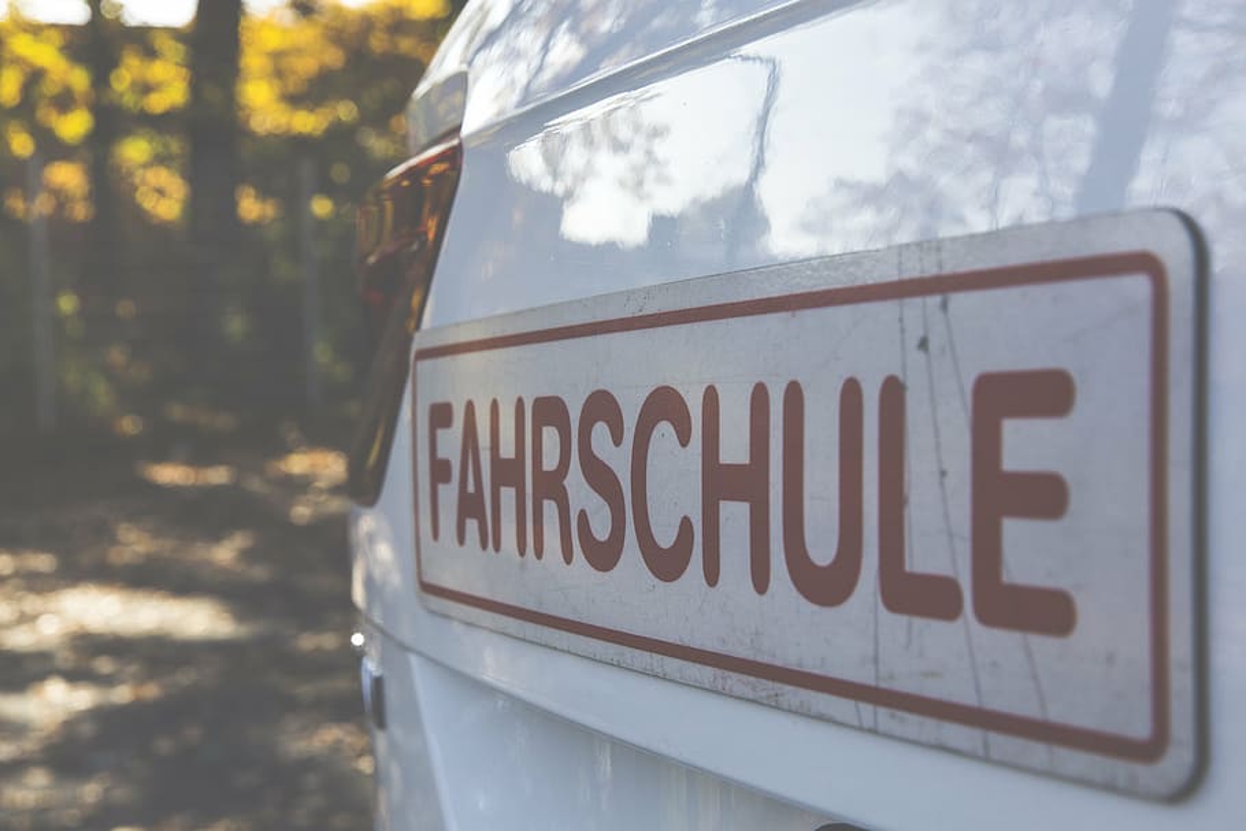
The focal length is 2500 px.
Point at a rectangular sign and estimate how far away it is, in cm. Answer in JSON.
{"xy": [855, 490], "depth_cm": 83.7}
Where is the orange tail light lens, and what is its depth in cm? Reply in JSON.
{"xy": [397, 293], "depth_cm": 123.8}
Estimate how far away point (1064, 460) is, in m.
0.760
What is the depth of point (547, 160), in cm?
105.7
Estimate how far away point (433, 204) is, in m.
1.183
